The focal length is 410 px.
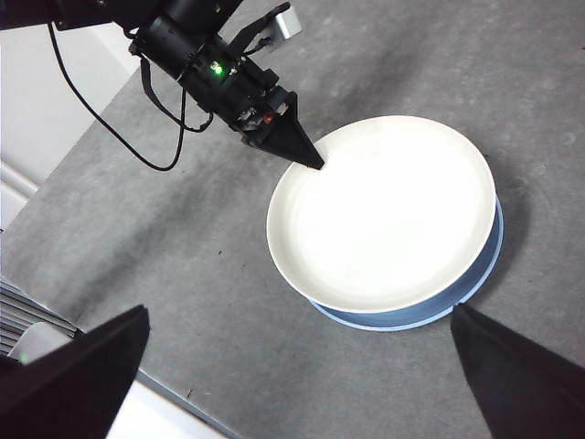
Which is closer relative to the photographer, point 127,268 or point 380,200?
point 380,200

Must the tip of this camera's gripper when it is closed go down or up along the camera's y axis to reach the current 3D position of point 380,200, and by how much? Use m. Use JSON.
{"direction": "up", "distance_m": 0.047}

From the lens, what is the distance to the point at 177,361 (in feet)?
1.429

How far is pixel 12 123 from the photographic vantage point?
1.268 metres

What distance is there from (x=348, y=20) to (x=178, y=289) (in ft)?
1.563

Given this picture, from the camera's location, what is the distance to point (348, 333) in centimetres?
37.5

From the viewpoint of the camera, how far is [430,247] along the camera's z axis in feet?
1.186

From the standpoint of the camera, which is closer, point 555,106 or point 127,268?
point 555,106

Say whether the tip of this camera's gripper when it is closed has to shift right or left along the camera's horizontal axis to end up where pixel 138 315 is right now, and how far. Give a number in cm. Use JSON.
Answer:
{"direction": "left", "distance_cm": 4.6}

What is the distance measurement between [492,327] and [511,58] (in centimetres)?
46.2

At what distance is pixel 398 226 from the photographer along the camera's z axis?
385 mm

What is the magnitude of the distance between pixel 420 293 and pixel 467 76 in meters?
0.288

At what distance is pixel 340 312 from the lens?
36.4 cm

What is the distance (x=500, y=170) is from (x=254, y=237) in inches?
10.61

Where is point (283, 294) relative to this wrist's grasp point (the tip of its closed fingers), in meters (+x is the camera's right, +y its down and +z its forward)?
(-0.018, 0.049, 0.301)

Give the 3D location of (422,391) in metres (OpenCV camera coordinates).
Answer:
(0.097, 0.137, 0.326)

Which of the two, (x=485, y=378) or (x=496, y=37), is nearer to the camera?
(x=485, y=378)

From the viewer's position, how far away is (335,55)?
61.3 cm

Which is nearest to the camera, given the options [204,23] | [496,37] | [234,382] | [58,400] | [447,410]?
[58,400]

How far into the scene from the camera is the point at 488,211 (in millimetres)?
325

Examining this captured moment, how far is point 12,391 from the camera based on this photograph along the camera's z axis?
0.249 ft

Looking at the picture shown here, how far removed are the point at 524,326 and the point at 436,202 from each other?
123 millimetres

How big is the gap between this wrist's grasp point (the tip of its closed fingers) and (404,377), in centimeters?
25.0

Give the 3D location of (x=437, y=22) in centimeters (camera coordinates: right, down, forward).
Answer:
(18.4, -26.3, 55.5)

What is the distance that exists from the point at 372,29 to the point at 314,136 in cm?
20.6

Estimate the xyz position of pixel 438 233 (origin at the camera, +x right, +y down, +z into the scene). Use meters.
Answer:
(0.122, 0.014, 0.363)

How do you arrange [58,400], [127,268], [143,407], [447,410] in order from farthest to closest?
1. [127,268]
2. [143,407]
3. [447,410]
4. [58,400]
